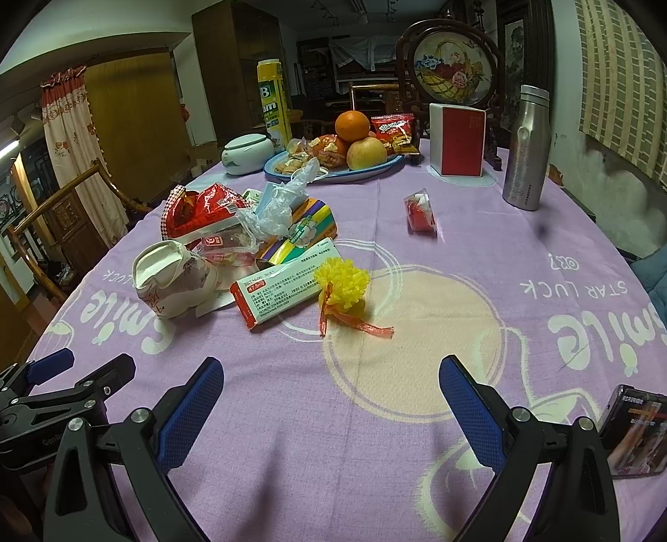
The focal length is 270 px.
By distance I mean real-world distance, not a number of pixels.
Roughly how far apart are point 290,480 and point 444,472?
97mm

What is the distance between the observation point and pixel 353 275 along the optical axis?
0.211 meters

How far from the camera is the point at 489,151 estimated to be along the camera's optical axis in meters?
0.511

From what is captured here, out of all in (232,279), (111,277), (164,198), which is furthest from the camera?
(164,198)

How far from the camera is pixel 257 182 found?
0.551 metres

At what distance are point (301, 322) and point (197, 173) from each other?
7.821 ft

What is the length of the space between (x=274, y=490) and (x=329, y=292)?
154 mm

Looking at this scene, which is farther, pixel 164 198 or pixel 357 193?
pixel 164 198

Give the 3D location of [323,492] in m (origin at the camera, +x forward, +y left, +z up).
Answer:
(0.121, 0.006, -0.135)

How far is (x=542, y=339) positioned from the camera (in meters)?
0.179

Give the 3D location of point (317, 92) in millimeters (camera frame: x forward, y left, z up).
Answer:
(3879, 273, 3094)

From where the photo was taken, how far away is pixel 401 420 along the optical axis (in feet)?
0.507

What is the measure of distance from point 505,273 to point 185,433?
305 mm

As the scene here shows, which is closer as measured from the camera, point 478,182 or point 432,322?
point 432,322

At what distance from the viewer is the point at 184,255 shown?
20.5 cm

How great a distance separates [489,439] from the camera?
6.1 centimetres

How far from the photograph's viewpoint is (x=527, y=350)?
0.576 ft

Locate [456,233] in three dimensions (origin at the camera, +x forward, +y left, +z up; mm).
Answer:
(317, -158, 50)

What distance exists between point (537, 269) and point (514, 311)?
89 millimetres

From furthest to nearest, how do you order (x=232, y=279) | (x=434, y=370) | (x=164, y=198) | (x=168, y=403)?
(x=164, y=198) > (x=232, y=279) > (x=434, y=370) > (x=168, y=403)

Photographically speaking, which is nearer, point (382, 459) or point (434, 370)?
point (382, 459)

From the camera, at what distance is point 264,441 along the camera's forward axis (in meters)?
0.152

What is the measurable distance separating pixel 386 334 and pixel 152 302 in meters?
0.222
